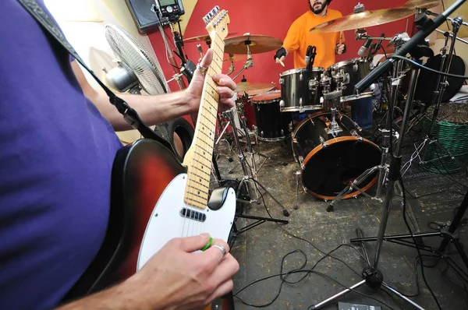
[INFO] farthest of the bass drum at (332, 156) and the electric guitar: The bass drum.
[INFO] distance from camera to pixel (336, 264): 3.9 feet.
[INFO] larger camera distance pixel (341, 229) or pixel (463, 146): Pixel (463, 146).
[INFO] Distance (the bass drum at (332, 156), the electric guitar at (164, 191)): 3.7 feet.
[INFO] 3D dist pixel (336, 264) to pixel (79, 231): 3.7 feet.
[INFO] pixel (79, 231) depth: 1.6 feet.
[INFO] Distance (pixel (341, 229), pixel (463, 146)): 3.5 feet.
